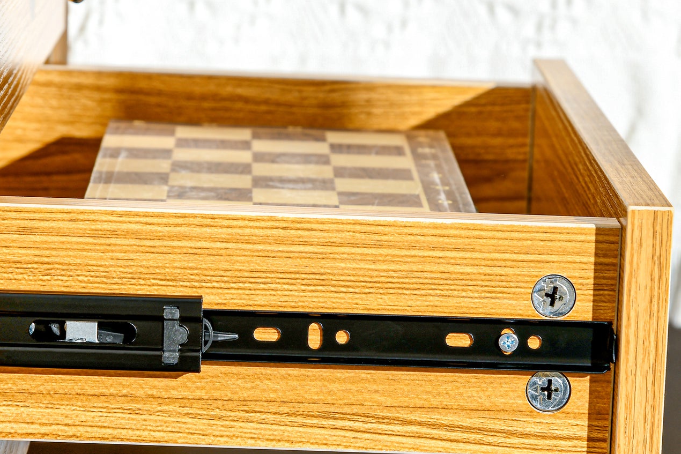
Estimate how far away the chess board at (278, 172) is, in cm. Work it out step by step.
Edges: (94, 162), (462, 175)
Actual size ≈ 14.5 cm
Size in the image = √((462 − 94)² + (175 − 162)²) = 368 px
Focal length ≈ 2680 px
Distance = focal length × actual size ÷ size in the image = 2680 × 14.5 ÷ 368 = 105.6 cm
